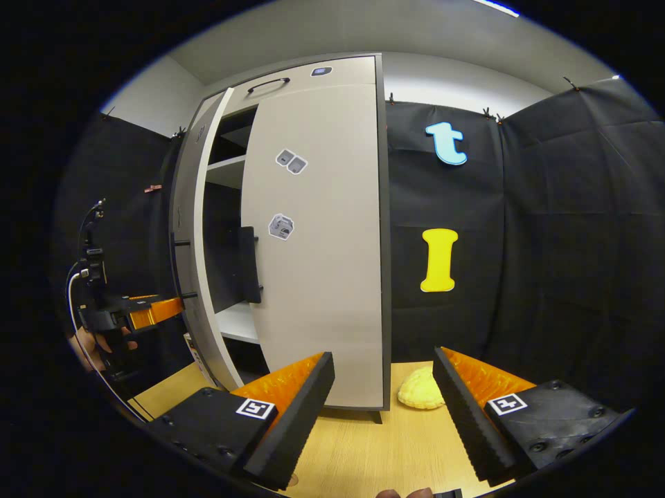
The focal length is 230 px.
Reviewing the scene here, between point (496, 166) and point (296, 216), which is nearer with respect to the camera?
point (296, 216)

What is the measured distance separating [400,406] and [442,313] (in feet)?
1.995

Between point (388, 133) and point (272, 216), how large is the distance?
2.818 feet

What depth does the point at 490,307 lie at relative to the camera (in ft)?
2.856

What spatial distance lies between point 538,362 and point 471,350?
0.423 m

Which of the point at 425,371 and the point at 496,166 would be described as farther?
the point at 496,166

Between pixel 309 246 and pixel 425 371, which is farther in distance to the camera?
pixel 425 371

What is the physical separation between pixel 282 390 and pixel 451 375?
9.0 centimetres

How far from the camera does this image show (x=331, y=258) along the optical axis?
14.24 inches

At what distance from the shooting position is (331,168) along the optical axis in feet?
1.147

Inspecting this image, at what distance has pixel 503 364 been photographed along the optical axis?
0.713 meters

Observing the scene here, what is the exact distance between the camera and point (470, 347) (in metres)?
0.902

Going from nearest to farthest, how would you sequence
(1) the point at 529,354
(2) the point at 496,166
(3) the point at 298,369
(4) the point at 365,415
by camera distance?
1. (3) the point at 298,369
2. (4) the point at 365,415
3. (1) the point at 529,354
4. (2) the point at 496,166

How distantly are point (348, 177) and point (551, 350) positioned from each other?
1.010 metres

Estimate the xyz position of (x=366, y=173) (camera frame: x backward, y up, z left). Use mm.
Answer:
(-339, 139, -50)

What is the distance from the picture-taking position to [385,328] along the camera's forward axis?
355 millimetres

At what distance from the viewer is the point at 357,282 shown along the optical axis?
35.7cm

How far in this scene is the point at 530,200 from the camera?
658 millimetres

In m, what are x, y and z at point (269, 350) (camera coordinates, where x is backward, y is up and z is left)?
(-0.408, -0.234, 0.141)

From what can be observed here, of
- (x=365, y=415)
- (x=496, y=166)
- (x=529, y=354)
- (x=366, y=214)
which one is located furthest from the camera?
(x=496, y=166)

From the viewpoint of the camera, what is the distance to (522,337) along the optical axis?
641 mm

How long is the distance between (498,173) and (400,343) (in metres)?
1.101

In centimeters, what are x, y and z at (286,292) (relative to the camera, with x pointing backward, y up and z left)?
(-38.3, -8.5, 8.4)
